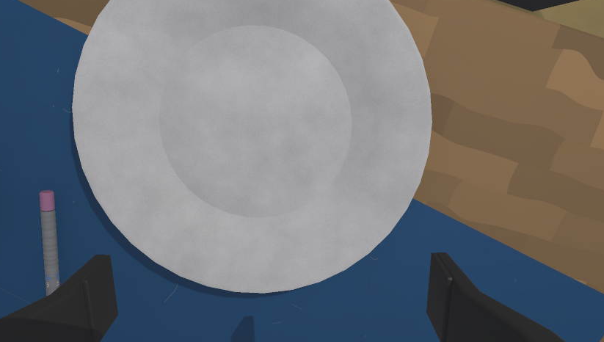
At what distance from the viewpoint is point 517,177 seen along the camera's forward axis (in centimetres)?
32.5

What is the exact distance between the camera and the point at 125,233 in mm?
311

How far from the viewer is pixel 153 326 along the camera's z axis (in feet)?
1.169

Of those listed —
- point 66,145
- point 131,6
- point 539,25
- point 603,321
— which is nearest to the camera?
point 131,6

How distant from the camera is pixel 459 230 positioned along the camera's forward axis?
0.335 meters

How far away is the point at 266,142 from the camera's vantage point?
317 mm

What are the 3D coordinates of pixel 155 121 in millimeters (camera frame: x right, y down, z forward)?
(-104, -35, 313)

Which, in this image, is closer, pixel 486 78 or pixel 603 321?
pixel 486 78

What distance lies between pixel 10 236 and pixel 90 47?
0.550 feet

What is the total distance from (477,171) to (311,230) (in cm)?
13.0

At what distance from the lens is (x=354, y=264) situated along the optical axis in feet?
1.123

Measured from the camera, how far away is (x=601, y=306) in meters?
0.349

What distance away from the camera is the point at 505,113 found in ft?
1.032

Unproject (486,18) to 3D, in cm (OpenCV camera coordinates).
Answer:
(12.6, -10.4, 30.0)

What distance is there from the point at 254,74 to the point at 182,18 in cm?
5.9

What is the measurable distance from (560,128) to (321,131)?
6.76 inches

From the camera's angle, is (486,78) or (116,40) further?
(486,78)

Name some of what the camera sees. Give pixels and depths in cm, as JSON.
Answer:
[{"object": "plate", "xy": [252, 131], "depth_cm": 31.5}, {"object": "pen", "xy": [49, 241], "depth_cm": 33.0}]
